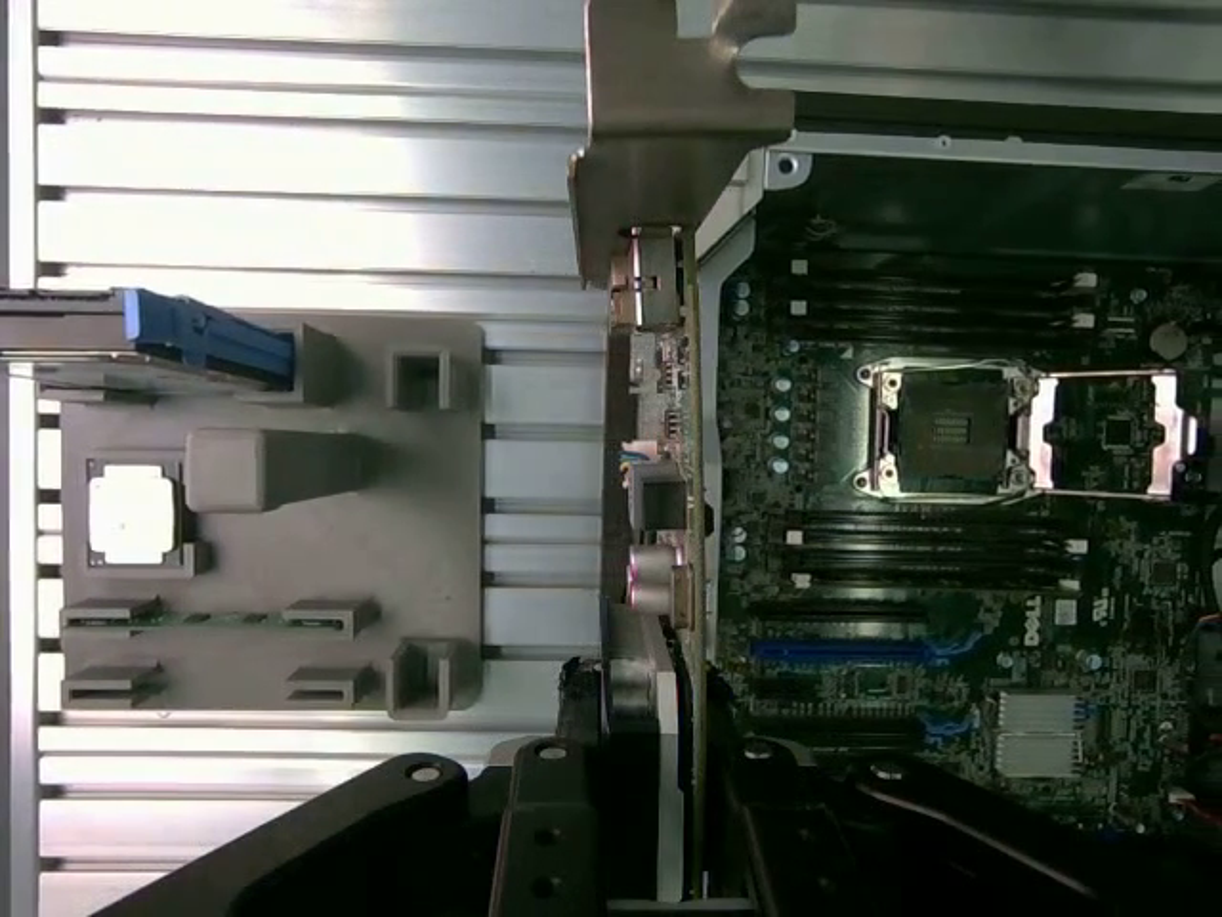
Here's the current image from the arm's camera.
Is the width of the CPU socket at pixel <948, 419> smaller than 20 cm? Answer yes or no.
Yes.
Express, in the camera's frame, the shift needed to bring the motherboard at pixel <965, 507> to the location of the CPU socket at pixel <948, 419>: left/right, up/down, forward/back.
1.0 cm to the left, 4.6 cm up, 0.2 cm back.
